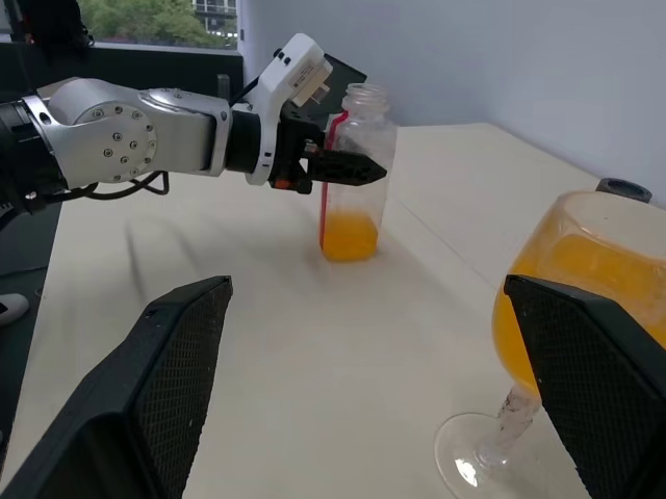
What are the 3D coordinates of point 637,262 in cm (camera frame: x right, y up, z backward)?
(11.4, -0.4, -15.0)

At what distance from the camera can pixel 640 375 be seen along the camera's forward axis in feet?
0.201

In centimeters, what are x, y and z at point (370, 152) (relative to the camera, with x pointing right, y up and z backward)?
(3.5, 8.4, -34.8)

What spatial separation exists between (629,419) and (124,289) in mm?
362

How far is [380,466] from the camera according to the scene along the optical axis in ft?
0.802

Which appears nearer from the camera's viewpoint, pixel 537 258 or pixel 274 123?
pixel 537 258

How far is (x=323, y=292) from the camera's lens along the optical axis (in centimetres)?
36.9

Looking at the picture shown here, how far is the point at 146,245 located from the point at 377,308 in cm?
23.2

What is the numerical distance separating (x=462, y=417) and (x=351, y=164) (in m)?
0.215

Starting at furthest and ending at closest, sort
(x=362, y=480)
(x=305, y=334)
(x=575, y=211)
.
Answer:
1. (x=305, y=334)
2. (x=362, y=480)
3. (x=575, y=211)

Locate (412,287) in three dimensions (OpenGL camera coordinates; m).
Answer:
(0.079, -0.035, -0.388)

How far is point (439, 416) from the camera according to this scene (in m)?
0.276

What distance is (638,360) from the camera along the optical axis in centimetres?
6.3

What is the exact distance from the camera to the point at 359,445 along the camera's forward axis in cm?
25.4

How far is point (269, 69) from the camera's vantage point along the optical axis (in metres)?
0.327

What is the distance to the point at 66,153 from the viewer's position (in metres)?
0.258

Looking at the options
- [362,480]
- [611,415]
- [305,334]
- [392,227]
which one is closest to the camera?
[611,415]

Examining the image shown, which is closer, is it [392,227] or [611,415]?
[611,415]

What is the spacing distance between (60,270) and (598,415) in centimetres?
40.7

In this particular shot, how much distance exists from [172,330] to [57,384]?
26.5cm

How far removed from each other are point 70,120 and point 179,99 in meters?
0.077

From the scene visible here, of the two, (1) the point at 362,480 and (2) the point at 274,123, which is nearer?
(1) the point at 362,480

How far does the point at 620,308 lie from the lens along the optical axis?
0.075m
